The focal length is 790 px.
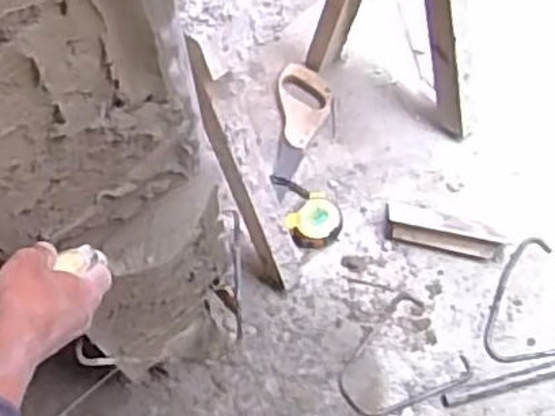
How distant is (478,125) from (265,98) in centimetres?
35.3

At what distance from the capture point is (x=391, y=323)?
1.212m

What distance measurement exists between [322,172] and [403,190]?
5.25 inches

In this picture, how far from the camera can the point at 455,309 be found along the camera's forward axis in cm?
121.4

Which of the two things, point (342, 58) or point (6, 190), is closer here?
point (6, 190)

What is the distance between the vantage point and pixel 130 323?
89.9 cm

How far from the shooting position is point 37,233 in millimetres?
608

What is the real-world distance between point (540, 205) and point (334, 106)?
368 millimetres

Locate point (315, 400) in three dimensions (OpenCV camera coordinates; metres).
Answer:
(0.056, 0.284, 1.156)

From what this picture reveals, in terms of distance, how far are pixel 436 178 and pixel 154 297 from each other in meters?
0.588

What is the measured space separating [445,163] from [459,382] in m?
0.356

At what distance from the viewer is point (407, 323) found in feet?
3.972

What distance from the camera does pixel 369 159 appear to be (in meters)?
1.307

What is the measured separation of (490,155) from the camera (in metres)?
1.308

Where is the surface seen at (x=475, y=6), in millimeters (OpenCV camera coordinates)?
(334, -340, 1384)

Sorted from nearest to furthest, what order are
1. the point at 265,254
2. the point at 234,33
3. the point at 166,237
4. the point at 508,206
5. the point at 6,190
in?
the point at 6,190 → the point at 166,237 → the point at 234,33 → the point at 265,254 → the point at 508,206

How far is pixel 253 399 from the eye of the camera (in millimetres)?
1161

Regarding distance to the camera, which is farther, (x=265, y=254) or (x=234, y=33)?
(x=265, y=254)

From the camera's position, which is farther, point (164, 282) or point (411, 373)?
point (411, 373)

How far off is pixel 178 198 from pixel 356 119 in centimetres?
69.3

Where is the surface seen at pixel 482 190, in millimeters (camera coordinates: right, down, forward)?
(324, -27, 1280)

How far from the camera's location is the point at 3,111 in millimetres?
494

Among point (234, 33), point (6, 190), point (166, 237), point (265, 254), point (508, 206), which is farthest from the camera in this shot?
point (508, 206)
